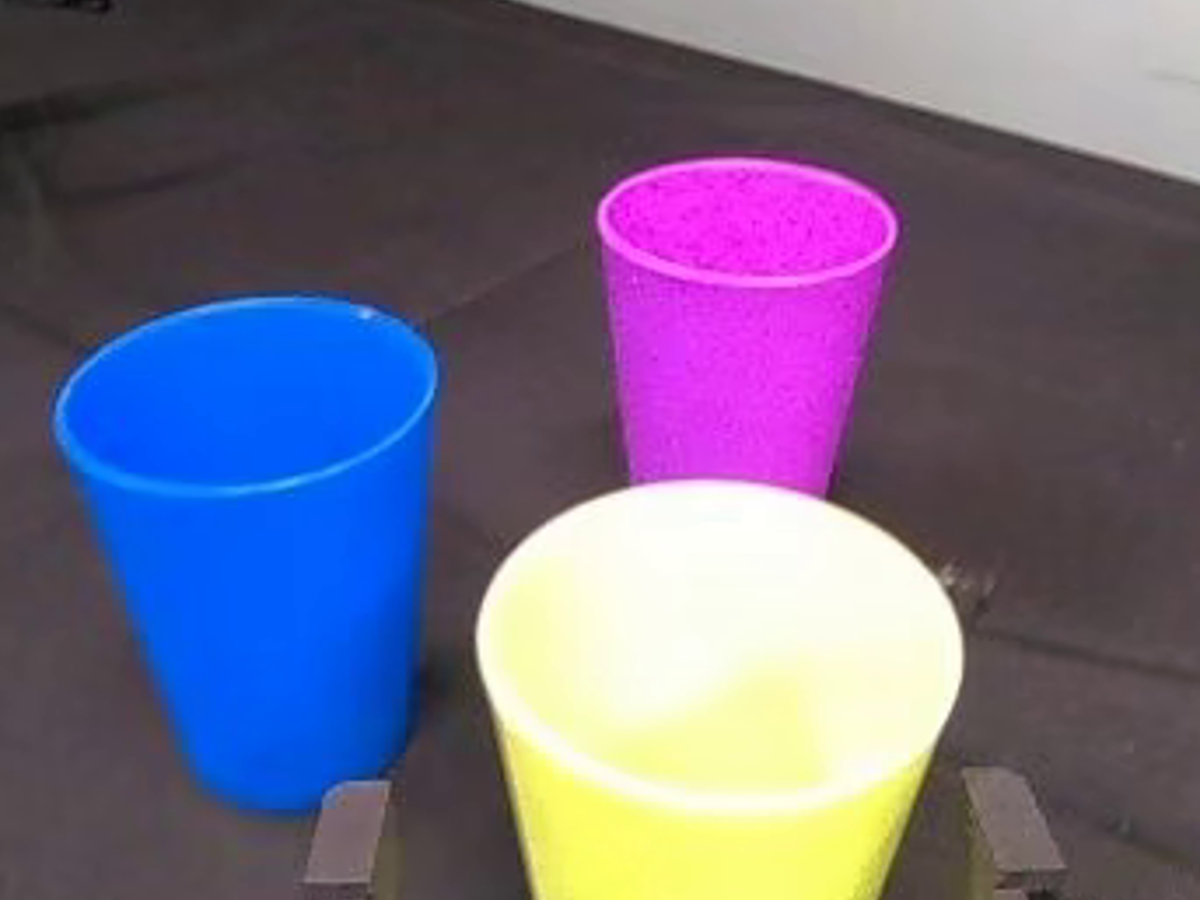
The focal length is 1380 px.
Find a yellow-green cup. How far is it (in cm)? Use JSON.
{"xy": [718, 660], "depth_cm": 21.7}
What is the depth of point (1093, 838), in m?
0.26
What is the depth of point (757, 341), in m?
0.28
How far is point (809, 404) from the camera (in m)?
0.29
